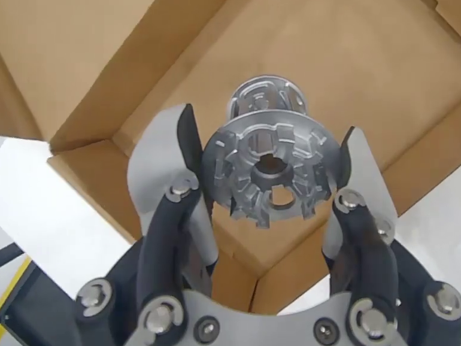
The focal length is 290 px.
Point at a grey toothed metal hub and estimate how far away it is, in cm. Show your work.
Pixel: (269, 166)
Edges: (227, 115), (318, 203)
Span in the image = sqrt((318 - 227)^2 + (203 - 115)^2) = 127 px
Actual span ≈ 5.4 cm
Distance = focal length * actual span / span in the image = 290 * 5.4 / 127 = 12.3 cm
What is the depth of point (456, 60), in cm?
22.8
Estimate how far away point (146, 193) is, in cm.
10.1
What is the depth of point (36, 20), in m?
0.233
